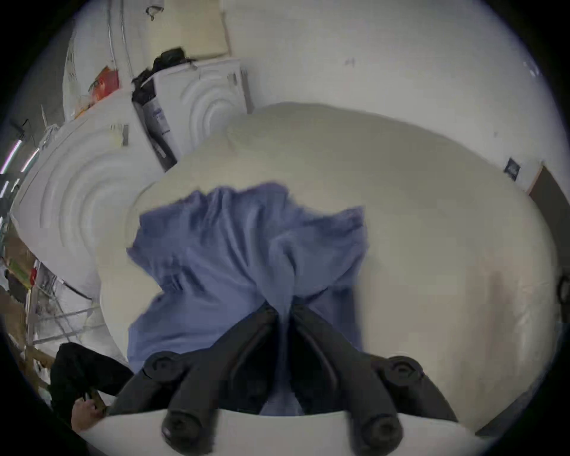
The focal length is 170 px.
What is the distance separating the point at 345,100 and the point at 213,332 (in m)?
1.055

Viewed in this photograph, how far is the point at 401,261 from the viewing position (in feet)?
0.592

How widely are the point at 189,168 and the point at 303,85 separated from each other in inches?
31.62

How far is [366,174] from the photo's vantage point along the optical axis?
290 mm

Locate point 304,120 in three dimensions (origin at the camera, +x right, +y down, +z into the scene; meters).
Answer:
(0.068, -0.393, 0.525)

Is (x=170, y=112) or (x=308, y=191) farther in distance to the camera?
(x=170, y=112)

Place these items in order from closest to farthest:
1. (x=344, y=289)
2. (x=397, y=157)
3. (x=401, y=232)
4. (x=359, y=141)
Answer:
(x=344, y=289)
(x=401, y=232)
(x=397, y=157)
(x=359, y=141)

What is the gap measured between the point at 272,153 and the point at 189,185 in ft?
0.665

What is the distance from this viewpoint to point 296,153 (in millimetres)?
355

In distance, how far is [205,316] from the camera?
155 millimetres

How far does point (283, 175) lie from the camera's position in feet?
1.006

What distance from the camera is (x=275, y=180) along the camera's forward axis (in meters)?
0.300

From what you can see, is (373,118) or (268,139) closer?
(268,139)

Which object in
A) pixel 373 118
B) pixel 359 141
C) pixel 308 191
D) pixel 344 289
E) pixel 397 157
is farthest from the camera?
pixel 373 118

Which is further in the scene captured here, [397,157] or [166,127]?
[166,127]

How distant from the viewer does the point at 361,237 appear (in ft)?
0.664

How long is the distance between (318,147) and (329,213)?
219mm

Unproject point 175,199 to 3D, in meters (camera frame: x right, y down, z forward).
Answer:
(-0.235, -0.062, 0.305)

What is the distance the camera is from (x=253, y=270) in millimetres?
179

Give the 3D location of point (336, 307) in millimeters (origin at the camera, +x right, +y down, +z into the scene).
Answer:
(52, 80, 156)

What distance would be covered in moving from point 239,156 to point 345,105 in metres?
0.748

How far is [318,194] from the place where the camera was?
264mm

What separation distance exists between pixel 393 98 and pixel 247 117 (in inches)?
29.53
